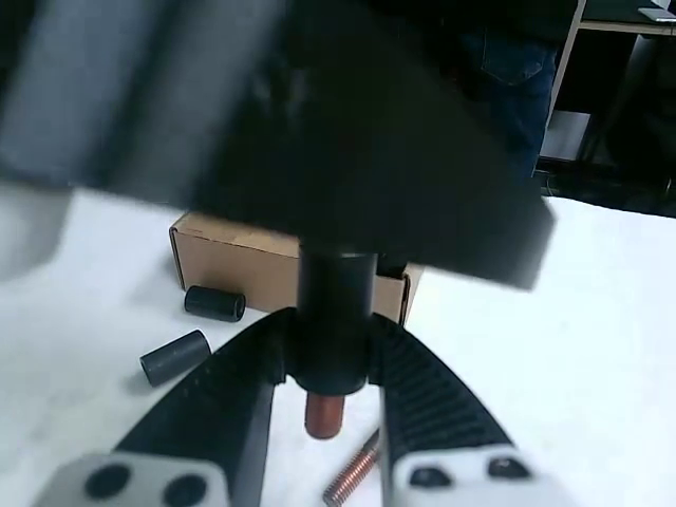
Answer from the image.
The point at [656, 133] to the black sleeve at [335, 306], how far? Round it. approx 168 cm
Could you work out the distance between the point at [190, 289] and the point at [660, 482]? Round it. That's roughly 27 cm.
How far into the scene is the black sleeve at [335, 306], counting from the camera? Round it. Maybe 12 cm.
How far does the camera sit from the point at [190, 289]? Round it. About 30 cm.
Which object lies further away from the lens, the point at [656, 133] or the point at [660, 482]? Farther: the point at [656, 133]
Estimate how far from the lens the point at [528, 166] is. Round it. Looks like 97 cm.
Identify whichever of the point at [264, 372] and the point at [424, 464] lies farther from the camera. Probably the point at [264, 372].
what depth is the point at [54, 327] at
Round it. 29 cm from the camera.
